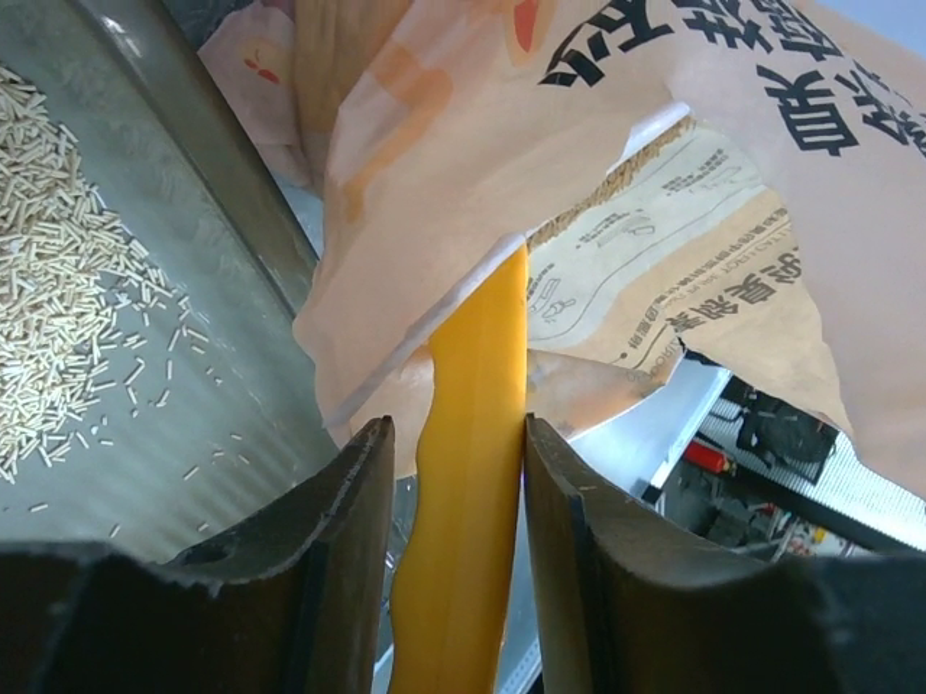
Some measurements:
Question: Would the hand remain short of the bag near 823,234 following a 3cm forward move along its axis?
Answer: no

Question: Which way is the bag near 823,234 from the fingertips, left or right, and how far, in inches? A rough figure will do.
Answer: 3in to the right

